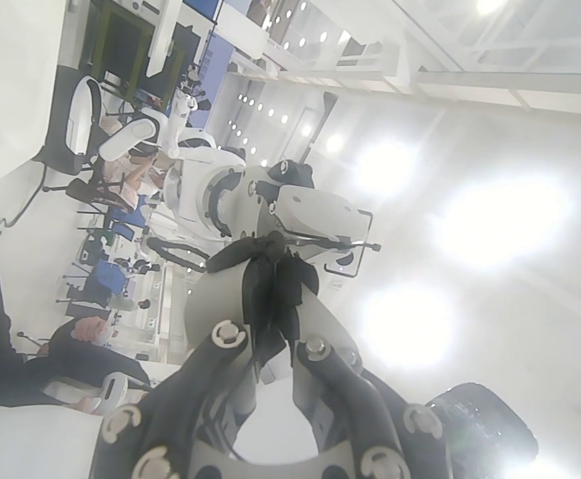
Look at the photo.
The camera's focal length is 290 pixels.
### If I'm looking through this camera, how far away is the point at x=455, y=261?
about 292.9 cm

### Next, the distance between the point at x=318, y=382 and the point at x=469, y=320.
about 307.5 cm

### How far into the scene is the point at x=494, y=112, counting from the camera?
about 325.9 cm

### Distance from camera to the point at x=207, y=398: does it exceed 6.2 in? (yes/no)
no

